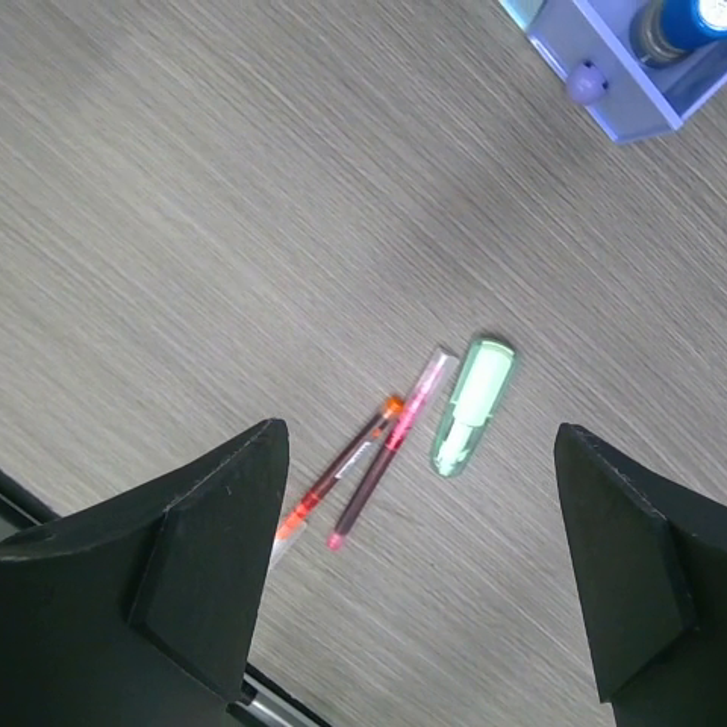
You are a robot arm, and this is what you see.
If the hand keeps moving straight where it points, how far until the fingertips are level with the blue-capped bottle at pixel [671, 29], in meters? About 0.200 meters.
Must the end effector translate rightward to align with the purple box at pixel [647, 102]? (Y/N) Y
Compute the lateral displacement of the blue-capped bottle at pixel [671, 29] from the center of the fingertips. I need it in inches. Close to 4.3 inches right.
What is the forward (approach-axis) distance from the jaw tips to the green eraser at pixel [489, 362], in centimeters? 12.8 centimeters or so.
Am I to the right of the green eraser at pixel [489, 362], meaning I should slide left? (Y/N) N
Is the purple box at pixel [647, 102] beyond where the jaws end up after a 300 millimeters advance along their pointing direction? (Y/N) N
